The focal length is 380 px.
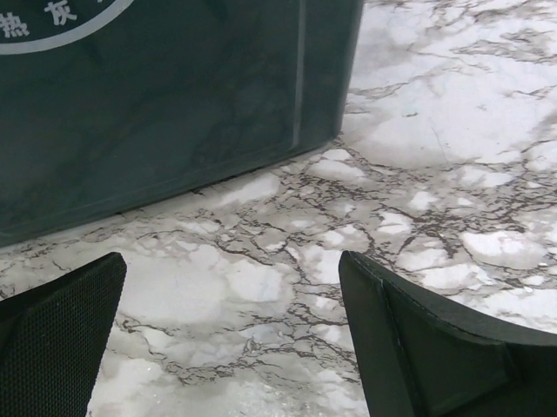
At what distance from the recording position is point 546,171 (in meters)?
0.237

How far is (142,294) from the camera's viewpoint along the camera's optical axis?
0.212 meters

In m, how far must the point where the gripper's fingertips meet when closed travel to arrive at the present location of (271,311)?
0.066

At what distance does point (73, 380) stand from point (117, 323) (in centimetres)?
10.6

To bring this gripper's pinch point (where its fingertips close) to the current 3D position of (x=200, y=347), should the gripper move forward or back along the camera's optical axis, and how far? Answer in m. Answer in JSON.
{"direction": "forward", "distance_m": 0.046}

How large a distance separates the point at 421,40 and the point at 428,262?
0.200 m

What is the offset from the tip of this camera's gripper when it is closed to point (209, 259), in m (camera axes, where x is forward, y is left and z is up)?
(0.074, 0.022, -0.010)

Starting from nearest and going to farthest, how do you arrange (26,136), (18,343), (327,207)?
(18,343), (26,136), (327,207)

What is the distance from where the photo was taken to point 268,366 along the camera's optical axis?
0.186 meters

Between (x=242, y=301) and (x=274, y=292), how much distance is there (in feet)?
0.061

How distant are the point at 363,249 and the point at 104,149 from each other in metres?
0.150

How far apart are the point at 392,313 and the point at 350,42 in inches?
5.53

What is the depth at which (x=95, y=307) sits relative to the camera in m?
0.119

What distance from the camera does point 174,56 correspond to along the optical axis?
0.155 meters

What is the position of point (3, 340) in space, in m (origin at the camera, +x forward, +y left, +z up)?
(0.073, 0.057, -0.027)

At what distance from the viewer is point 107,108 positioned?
0.540 ft

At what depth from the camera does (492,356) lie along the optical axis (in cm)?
6.1

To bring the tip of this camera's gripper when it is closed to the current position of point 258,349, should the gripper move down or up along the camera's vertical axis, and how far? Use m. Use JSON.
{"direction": "down", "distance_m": 0.052}

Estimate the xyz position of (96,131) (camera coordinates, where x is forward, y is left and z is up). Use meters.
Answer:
(0.174, 0.087, 0.037)

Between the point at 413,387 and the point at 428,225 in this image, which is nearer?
the point at 413,387

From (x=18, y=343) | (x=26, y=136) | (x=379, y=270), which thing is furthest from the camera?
(x=26, y=136)

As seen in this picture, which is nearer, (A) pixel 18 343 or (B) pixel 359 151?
(A) pixel 18 343

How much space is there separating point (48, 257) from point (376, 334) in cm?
21.3

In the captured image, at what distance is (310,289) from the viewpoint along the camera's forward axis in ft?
0.680

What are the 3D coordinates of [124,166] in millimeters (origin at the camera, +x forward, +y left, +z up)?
(201, 85, 23)

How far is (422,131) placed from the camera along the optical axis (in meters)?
0.263

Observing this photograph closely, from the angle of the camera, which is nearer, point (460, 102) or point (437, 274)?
point (437, 274)
